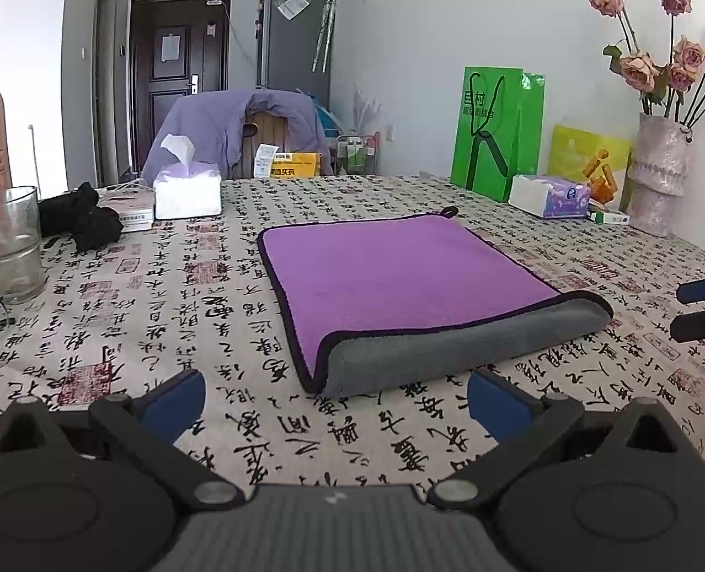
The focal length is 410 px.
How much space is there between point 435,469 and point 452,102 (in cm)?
160.6

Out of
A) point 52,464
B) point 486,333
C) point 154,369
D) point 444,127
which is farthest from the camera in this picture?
point 444,127

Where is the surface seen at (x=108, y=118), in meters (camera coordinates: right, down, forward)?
(-2.464, -1.684, 3.394)

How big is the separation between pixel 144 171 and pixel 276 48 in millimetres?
2279

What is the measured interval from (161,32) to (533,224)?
4.819 metres

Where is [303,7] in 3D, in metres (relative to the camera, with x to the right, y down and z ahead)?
(-0.367, -2.164, 2.669)

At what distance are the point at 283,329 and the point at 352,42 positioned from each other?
2739mm

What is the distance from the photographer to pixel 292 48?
2.832 metres

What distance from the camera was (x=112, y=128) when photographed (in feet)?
11.341

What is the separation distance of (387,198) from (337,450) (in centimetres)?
57.4

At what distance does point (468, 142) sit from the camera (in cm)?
82.7

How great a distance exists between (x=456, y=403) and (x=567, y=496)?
0.705ft

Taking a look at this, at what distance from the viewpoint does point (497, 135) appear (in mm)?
753

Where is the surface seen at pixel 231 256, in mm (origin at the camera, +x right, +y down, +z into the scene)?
(-138, -33, 455)

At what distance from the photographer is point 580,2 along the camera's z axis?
78.6cm

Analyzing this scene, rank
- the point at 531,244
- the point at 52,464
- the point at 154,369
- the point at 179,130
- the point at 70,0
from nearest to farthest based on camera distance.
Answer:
the point at 52,464
the point at 154,369
the point at 531,244
the point at 179,130
the point at 70,0

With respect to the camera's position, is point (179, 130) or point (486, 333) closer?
point (486, 333)

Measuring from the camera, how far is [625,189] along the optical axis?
2.470 ft

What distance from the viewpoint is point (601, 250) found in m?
0.568

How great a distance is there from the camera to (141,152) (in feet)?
13.428

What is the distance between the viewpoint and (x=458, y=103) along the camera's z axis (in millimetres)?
1495

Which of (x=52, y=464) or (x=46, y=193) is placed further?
(x=46, y=193)
